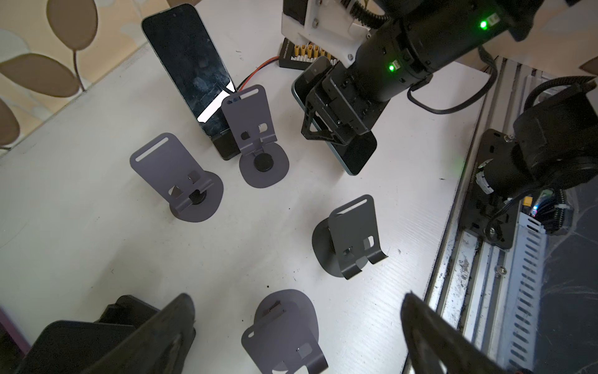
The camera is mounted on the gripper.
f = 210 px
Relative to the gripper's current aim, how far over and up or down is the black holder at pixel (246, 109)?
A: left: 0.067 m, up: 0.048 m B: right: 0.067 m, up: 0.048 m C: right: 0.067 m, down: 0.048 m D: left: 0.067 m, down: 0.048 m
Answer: A: left: 0.067 m, up: 0.048 m
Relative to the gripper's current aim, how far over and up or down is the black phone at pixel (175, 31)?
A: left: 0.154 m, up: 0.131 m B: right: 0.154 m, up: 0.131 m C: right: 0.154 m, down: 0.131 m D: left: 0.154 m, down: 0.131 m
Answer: A: left: 0.154 m, up: 0.131 m
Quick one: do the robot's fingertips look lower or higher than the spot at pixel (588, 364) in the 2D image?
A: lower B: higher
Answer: B: higher
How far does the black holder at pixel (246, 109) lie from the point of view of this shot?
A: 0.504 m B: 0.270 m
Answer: B: 0.270 m
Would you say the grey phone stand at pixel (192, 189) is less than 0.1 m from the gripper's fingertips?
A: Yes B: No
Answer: B: No
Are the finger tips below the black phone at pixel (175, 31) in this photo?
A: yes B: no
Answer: A: yes
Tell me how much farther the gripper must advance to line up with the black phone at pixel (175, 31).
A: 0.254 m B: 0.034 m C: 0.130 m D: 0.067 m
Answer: A: 0.254 m
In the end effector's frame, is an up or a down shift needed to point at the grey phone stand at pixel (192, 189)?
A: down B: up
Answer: A: down
